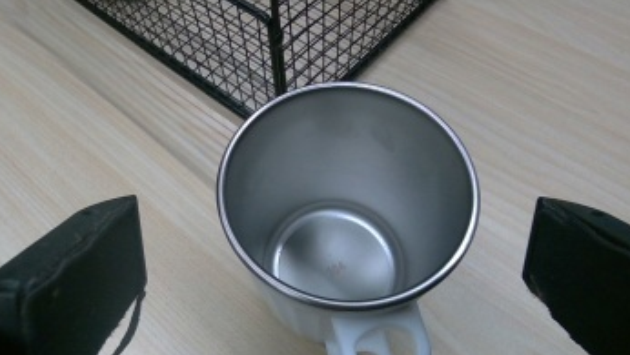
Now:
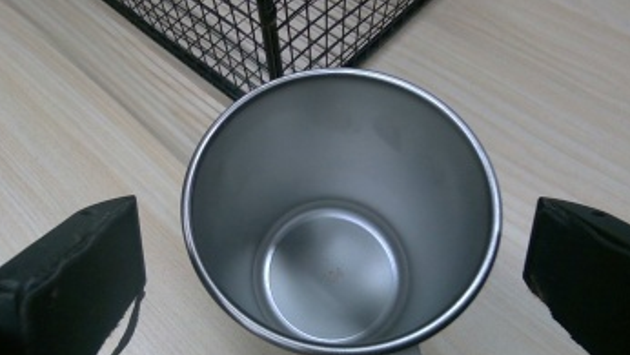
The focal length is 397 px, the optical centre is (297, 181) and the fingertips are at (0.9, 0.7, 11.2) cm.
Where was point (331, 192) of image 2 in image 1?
[333, 194]
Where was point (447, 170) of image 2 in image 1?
[434, 164]
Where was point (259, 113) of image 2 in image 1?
[275, 122]
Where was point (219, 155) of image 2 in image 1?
[243, 156]
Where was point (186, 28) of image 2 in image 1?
[194, 49]
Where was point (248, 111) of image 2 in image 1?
[265, 120]
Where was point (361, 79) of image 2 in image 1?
[361, 90]
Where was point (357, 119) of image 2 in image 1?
[358, 126]
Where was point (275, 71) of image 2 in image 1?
[281, 88]
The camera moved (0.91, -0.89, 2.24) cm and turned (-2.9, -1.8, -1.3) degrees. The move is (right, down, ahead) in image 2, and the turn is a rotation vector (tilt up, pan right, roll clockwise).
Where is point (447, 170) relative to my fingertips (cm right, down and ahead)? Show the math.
Match in image 1: (434, 164)
Lens distortion: small
Without the rotation = (434, 164) rotated by (2.9, 1.8, 1.3) degrees = (449, 147)
Parallax in y = 147 - 170 = -23 px
Pixels from centre = 147 - 181 = -34 px
Depth = (focal length * move down - pixels from centre * move ahead) / parallax = (397 * (-0.89) - (-34) * 2.24) / (-23) = (-353.33 - (-76.16)) / (-23) = -277.17 / (-23) = 12.1 cm
Right of the camera = (x - centre x) * depth / focal length = (447 - 297) * 12.1 / 397 = 4.6 cm
Down from the camera = (y - centre y) * depth / focal length = (170 - 181) * 12.1 / 397 = -0.3 cm
From the fingertips = (right, down, depth) - fingertips = (4.6, -0.3, 12.1) - (0.9, 0.7, 11.2) = (3.7, -1.0, 0.9) cm
Between the fingers? maybe
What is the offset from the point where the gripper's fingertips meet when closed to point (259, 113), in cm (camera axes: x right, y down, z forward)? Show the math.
Match in image 1: (275, 122)
Lens distortion: small
Without the rotation = (275, 122) rotated by (2.9, 1.8, 1.3) degrees = (289, 101)
Parallax in x = 289 - 259 = 30 px
Pixels from centre = 289 - 297 = -8 px
Depth = (focal length * move right - pixels from centre * move ahead) / parallax = (397 * 0.91 - (-8) * 2.24) / 30 = (361.27 - (-17.92)) / 30 = 379.19 / 30 = 12.6 cm
Right of the camera = (x - centre x) * depth / focal length = (259 - 297) * 12.6 / 397 = -1.2 cm
Down from the camera = (y - centre y) * depth / focal length = (113 - 181) * 12.6 / 397 = -2.2 cm
From the fingertips = (right, down, depth) - fingertips = (-1.2, -2.2, 12.6) - (0.9, 0.7, 11.2) = (-2.1, -2.9, 1.4) cm
Between the fingers? no
